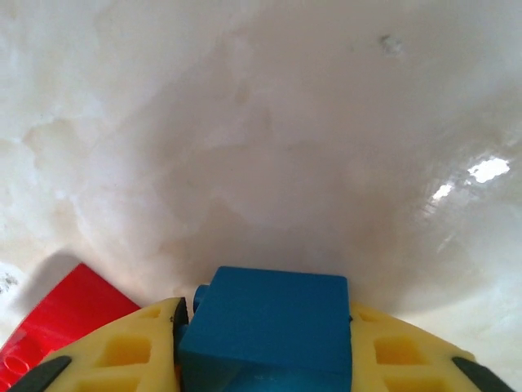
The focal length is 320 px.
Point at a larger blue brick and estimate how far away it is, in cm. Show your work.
Location: (267, 331)
Opposite edges: (187, 329), (349, 329)
Apparent size = 349 - 187 = 162 px
True size ≈ 3.7 cm
Distance from the camera = focal length × true size / apparent size = 320 × 3.7 / 162 = 7.3 cm
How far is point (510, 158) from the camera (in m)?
0.071
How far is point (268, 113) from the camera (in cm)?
7.6
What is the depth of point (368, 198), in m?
0.081
